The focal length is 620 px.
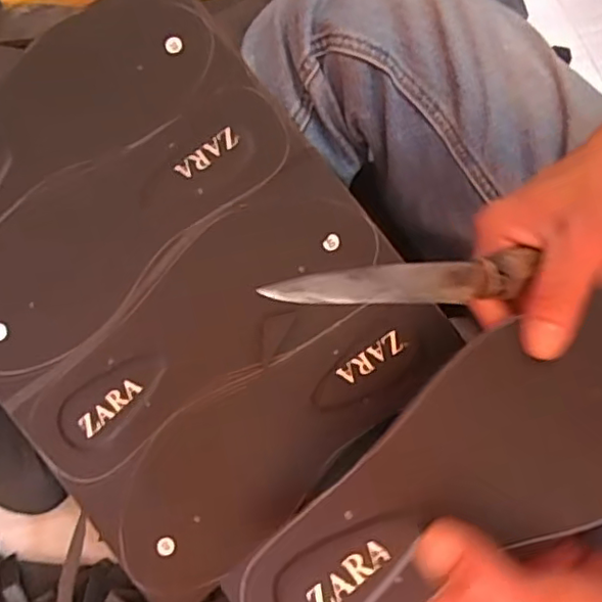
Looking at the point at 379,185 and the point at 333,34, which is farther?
the point at 379,185

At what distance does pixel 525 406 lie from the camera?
29.3cm

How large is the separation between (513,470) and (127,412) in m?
0.243

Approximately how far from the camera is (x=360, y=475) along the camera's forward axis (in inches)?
11.99

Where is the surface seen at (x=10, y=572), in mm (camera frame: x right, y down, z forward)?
(-196, 185, 434)

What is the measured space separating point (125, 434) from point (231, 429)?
68mm

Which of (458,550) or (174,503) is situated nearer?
(458,550)

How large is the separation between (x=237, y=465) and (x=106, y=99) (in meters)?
0.256

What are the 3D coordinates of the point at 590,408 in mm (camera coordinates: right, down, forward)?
(137, 51, 286)

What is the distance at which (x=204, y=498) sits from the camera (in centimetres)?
40.0

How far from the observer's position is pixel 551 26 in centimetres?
64.3

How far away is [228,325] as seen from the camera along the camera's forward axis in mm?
408

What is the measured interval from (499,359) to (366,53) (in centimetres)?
21.2

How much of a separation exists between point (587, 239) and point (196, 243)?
9.42 inches

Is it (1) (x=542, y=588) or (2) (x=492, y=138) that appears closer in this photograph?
(1) (x=542, y=588)

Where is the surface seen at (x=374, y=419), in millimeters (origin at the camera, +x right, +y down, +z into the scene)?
(48, 76, 396)

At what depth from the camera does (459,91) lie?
1.281 feet

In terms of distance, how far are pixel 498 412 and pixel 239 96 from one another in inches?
10.32

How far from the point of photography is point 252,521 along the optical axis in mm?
396

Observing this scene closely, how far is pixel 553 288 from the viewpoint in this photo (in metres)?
0.282

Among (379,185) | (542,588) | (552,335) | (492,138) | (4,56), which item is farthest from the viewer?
(4,56)

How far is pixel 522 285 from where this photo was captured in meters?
0.297

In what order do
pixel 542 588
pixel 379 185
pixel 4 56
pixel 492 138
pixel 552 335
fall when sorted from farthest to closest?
pixel 4 56, pixel 379 185, pixel 492 138, pixel 552 335, pixel 542 588
